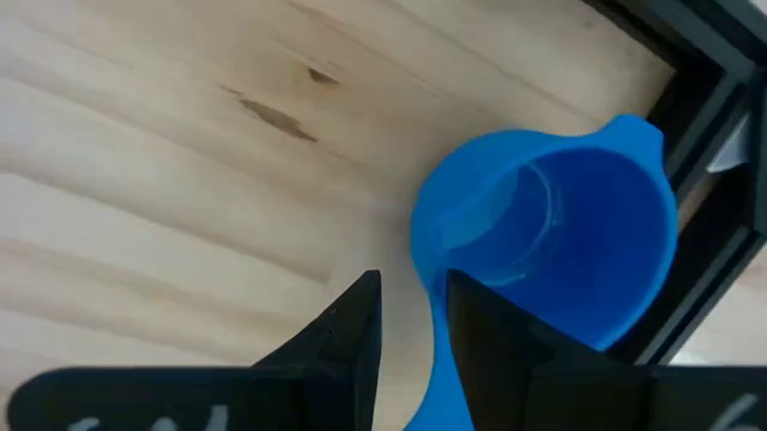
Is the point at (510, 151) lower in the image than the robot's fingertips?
no
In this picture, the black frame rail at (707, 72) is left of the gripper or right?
right
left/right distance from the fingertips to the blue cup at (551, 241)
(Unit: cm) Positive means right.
6.2
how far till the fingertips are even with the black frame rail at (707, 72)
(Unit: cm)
7.1
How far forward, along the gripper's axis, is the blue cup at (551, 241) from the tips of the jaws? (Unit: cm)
5.5
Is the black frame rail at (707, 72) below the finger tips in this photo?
no
